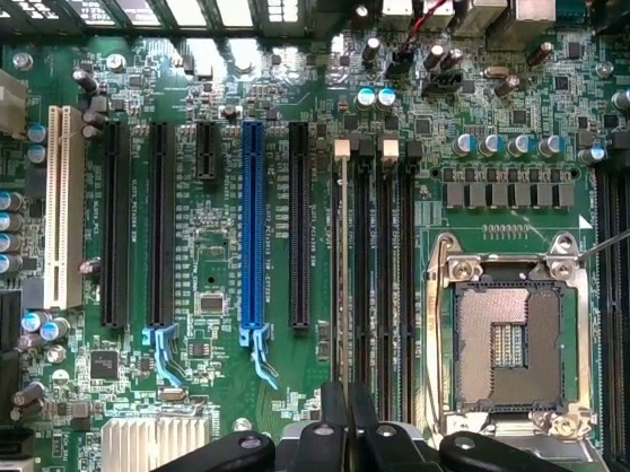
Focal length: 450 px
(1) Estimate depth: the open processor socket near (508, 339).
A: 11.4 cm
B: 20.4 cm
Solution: B
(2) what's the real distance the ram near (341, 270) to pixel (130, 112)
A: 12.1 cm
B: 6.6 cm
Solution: A
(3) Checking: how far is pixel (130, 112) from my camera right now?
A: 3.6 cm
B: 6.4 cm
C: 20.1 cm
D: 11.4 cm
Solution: C
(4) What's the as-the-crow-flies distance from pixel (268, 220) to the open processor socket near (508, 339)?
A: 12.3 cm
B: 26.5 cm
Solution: A
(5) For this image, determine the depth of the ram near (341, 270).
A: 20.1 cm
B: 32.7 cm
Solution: A
